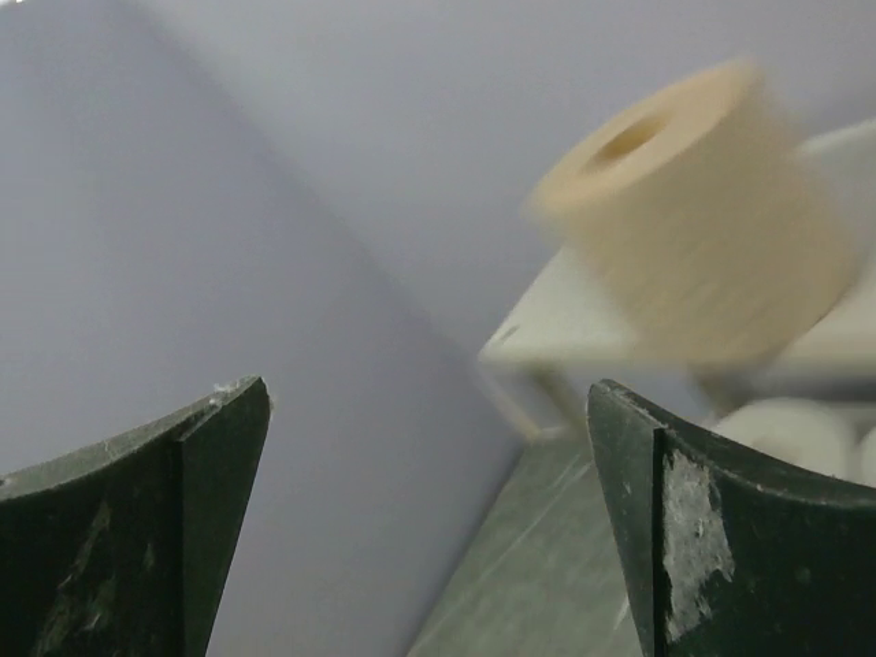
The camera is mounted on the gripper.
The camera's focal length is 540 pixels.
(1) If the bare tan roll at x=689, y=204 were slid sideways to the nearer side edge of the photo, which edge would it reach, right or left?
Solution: right
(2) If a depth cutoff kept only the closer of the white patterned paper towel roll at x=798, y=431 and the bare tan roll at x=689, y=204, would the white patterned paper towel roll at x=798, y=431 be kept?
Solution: no
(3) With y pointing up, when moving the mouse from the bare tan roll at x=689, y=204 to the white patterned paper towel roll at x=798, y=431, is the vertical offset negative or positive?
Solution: negative
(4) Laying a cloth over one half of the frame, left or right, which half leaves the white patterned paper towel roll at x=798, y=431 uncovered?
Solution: left
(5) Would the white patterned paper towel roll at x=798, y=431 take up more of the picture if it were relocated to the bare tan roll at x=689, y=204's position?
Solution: yes
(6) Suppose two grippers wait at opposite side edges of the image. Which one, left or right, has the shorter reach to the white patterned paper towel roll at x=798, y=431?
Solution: right
